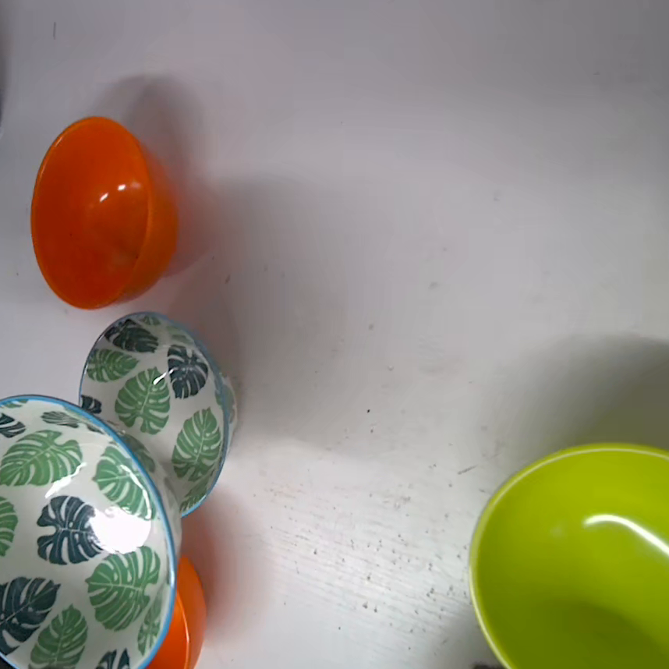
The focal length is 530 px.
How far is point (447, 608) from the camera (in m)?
0.290
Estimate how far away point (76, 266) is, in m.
0.353
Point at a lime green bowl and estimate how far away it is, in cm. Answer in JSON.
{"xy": [640, 589], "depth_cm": 23.6}
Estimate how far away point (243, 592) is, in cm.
35.6
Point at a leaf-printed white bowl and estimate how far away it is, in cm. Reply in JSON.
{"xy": [157, 387], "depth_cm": 28.2}
